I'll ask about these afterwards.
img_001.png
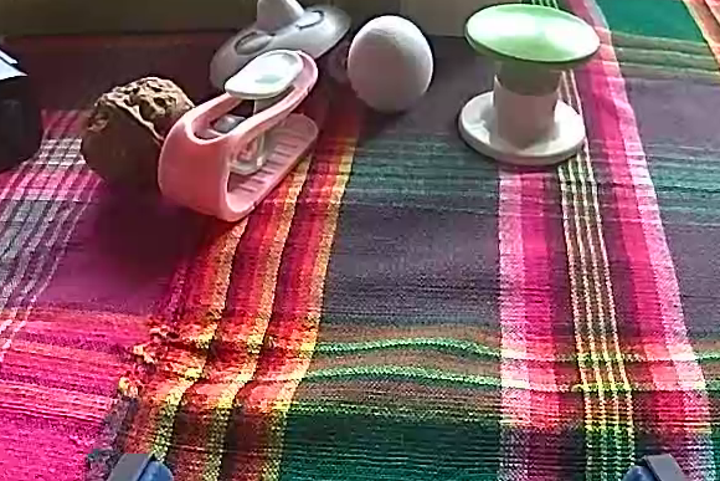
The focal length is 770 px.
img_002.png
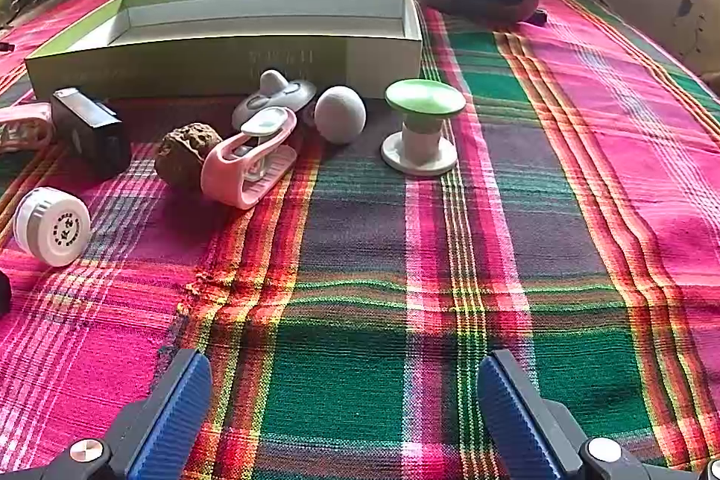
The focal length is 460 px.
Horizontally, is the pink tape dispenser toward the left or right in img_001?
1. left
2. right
1
